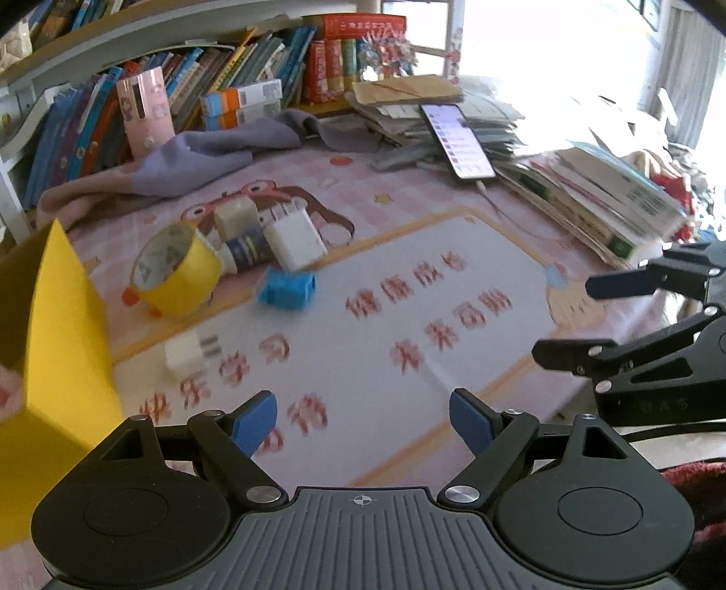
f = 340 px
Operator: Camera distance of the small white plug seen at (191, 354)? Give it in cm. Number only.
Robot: 22.9
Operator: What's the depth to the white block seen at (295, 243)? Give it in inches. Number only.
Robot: 11.6
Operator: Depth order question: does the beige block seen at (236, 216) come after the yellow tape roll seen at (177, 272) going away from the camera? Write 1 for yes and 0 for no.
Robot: 1
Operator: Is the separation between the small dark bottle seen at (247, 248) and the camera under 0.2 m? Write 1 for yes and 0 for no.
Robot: 0
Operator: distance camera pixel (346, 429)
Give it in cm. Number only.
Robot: 22.0
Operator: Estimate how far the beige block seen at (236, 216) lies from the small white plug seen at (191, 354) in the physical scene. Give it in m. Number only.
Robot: 0.147
